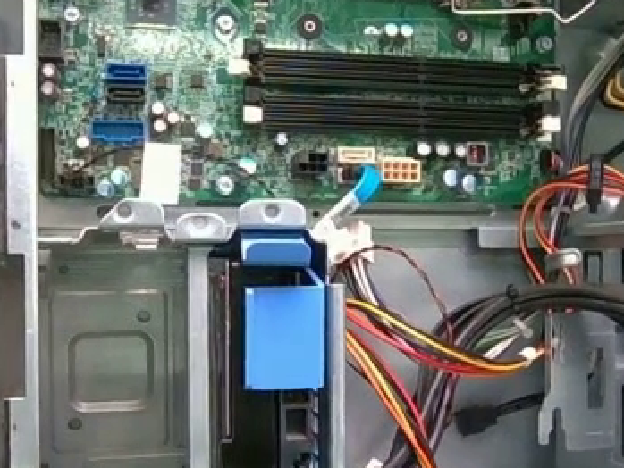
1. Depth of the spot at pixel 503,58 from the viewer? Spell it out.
Thirty-five centimetres
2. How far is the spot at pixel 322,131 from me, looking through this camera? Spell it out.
Thirty-two centimetres
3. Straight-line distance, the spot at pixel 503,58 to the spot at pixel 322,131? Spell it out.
Ten centimetres
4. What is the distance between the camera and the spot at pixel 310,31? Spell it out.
Thirty-three centimetres
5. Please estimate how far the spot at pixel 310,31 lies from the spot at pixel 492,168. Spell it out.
Eleven centimetres
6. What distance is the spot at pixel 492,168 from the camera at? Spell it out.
Thirty-four centimetres
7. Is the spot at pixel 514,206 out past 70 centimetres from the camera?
No
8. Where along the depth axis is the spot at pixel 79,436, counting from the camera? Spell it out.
Thirty-one centimetres
